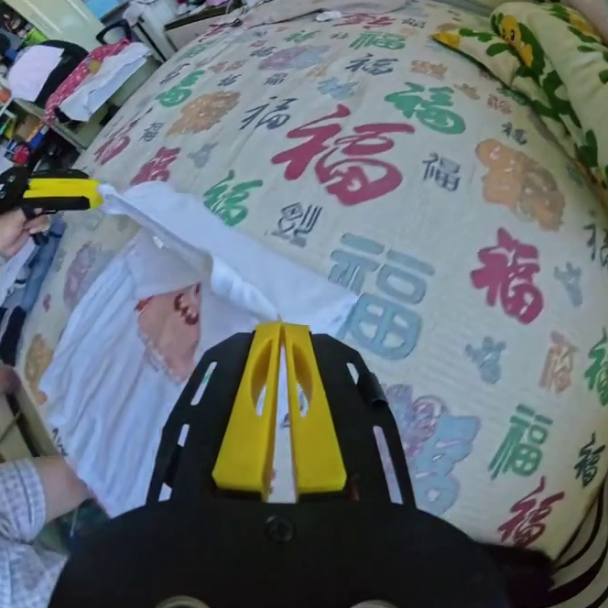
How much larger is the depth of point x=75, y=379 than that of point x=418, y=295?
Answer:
0.074 m.
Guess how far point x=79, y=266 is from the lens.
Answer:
0.434 m.
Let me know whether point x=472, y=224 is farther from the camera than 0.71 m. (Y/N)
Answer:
N.
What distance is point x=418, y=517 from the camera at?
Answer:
0.042 m.
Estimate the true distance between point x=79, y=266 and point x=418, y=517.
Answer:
0.665 m.
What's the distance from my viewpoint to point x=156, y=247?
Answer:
0.382 m.
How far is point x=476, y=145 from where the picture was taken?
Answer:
0.328 m.
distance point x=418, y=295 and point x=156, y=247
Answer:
0.400 m.
